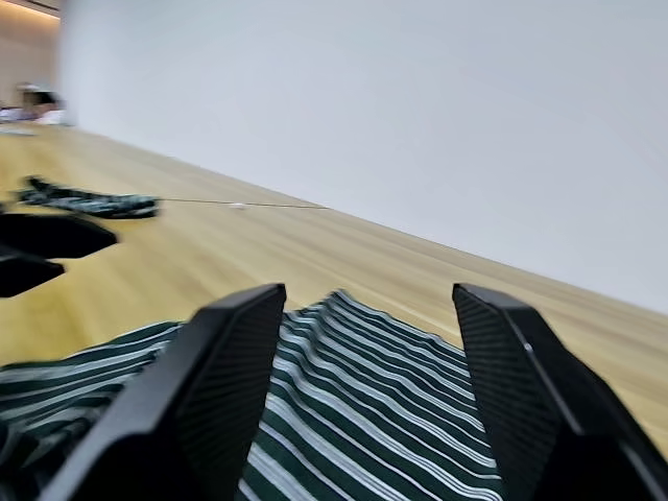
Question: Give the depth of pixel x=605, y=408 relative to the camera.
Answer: about 5.3 cm

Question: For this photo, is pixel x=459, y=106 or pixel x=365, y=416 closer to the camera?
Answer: pixel x=365, y=416

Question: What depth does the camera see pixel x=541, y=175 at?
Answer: about 57.5 cm

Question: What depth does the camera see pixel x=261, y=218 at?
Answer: about 67.4 cm

